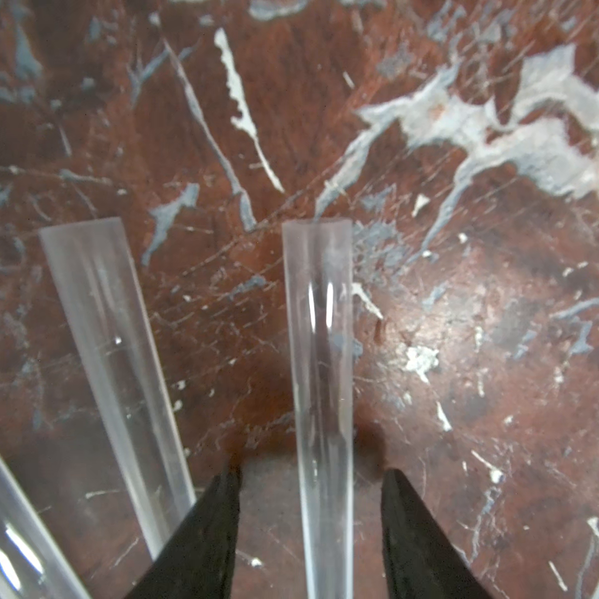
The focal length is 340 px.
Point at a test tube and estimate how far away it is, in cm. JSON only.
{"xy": [318, 242], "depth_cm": 8.1}
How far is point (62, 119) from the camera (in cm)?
7.2
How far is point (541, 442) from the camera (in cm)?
10.1
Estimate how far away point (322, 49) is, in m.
0.070
